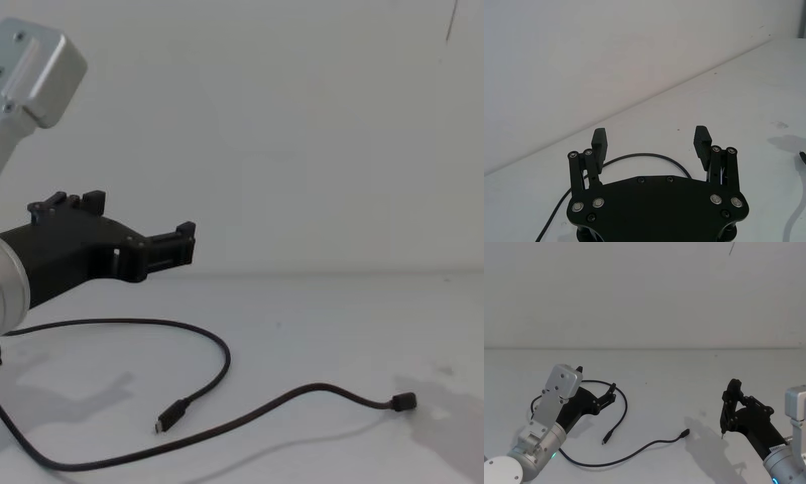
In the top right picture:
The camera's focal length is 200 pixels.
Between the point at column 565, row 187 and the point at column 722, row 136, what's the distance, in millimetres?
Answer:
308 millimetres
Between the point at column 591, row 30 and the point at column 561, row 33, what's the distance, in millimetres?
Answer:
61 millimetres
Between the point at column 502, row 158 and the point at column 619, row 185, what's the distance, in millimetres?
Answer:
435 millimetres
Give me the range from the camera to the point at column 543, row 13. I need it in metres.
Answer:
0.362 metres
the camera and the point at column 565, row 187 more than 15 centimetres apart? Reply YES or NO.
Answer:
YES
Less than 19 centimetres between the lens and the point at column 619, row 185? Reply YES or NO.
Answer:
YES
